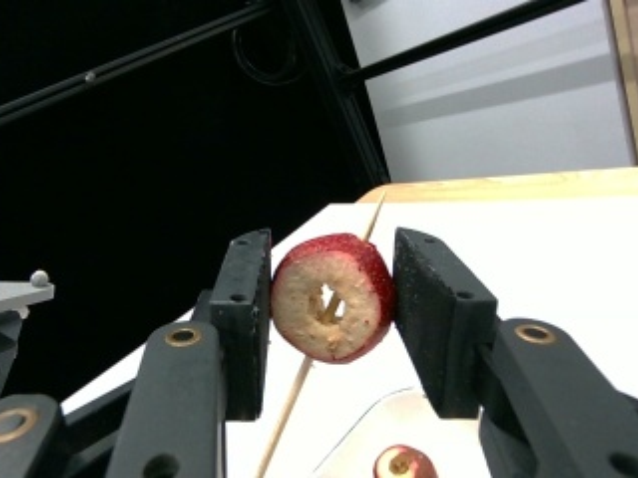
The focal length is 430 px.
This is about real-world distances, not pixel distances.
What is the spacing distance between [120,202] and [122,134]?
18.9 centimetres

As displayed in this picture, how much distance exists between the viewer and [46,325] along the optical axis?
1081 mm

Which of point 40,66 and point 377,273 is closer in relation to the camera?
point 377,273

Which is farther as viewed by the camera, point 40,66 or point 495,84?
point 495,84

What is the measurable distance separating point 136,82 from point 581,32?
1263 mm

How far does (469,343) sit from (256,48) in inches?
60.19

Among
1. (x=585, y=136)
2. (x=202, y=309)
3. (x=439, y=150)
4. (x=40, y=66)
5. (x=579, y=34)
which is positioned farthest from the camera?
(x=439, y=150)

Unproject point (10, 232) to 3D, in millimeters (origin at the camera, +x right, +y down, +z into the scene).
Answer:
(-763, -17, 1027)

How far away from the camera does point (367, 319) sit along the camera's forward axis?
0.09m

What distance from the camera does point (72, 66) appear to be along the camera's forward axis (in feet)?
3.59

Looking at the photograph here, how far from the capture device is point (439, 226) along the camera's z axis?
0.45 meters

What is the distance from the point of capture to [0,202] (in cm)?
100.8

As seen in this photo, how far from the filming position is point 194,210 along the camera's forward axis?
1317 millimetres

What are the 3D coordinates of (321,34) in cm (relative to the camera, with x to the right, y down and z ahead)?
(0.8, -65.4, 138.3)

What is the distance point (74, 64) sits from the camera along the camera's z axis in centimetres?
109.6

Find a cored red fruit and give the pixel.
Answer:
(331,297)

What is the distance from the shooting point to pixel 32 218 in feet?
3.46

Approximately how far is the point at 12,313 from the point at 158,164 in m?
1.19
